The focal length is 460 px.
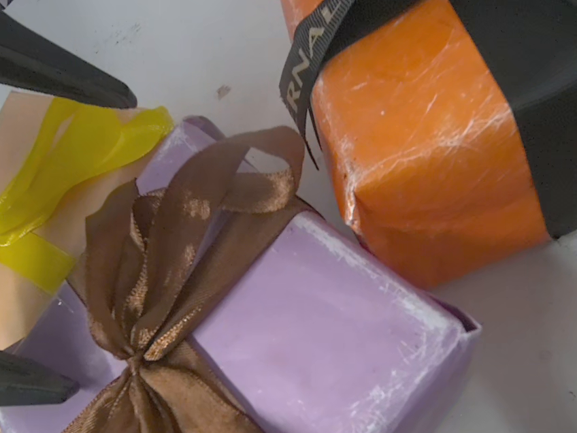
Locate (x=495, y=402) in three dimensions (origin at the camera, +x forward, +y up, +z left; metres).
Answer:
(0.175, -0.067, -0.078)

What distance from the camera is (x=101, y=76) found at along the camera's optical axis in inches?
5.80

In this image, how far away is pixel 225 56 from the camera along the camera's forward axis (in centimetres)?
32.0

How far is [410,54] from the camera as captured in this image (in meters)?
0.154

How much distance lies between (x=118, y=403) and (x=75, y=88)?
95mm

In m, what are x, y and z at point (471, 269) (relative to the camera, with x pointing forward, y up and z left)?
(0.194, -0.022, -0.074)

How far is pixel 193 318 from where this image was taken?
13.9 centimetres

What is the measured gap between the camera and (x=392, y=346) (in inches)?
4.75

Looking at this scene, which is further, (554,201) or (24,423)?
(554,201)

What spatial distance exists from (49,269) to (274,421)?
135 mm

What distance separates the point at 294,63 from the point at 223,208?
54mm

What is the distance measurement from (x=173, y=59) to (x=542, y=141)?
0.265m

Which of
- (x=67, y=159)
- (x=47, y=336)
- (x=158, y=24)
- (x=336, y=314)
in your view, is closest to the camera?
(x=336, y=314)

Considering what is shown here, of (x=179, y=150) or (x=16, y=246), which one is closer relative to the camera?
(x=179, y=150)

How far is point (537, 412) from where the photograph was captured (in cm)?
16.9

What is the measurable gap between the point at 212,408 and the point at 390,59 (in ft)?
0.375

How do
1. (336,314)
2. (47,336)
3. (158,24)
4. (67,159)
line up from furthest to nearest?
(158,24) > (67,159) > (47,336) > (336,314)

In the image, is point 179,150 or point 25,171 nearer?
point 179,150

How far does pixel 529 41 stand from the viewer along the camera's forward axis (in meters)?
0.142

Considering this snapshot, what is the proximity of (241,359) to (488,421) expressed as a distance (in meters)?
0.104

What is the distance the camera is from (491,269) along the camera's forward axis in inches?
7.81

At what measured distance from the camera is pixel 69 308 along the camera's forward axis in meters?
0.163

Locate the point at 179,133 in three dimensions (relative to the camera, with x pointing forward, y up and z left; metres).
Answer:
(0.172, 0.028, 0.041)
